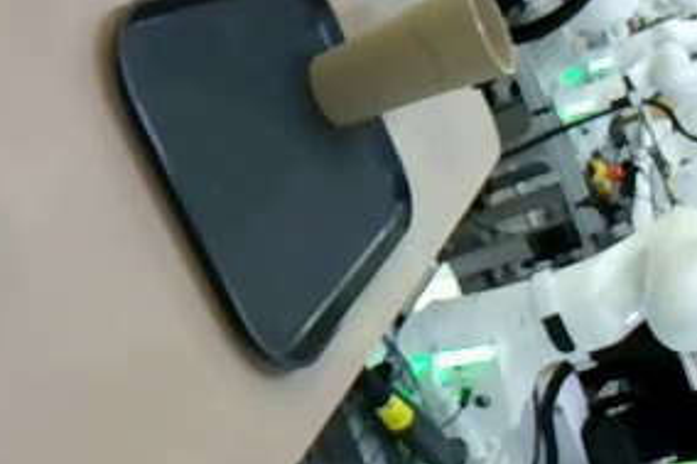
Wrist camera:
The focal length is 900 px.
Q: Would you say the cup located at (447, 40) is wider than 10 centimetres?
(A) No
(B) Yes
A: A
